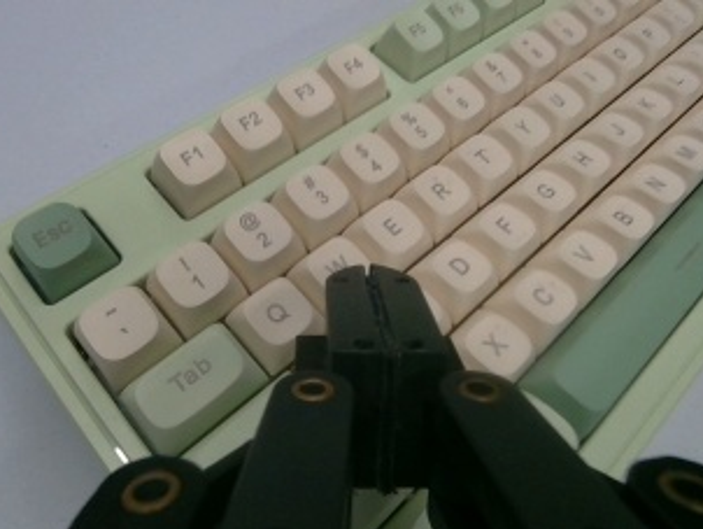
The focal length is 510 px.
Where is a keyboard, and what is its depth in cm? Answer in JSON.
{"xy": [541, 152], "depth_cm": 15.0}
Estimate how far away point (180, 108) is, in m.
0.191
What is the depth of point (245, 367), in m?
0.109
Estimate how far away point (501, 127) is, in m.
0.149
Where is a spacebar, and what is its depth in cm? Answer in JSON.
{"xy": [580, 378], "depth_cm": 11.4}
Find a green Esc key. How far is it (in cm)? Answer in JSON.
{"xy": [61, 250], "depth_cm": 11.3}
